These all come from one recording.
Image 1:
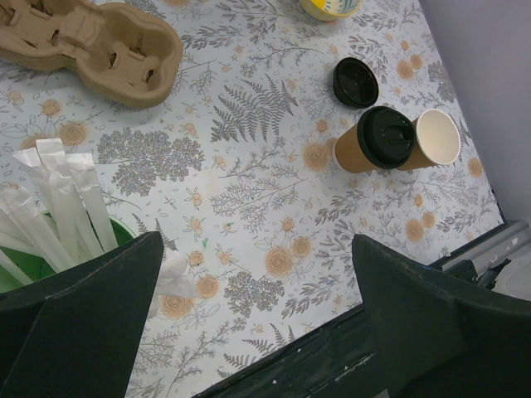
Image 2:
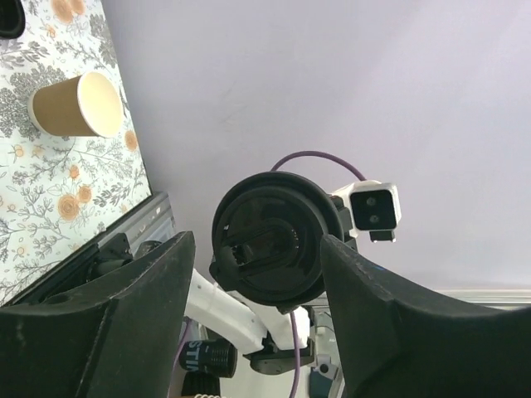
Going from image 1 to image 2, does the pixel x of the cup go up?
no

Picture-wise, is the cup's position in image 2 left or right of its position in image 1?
left

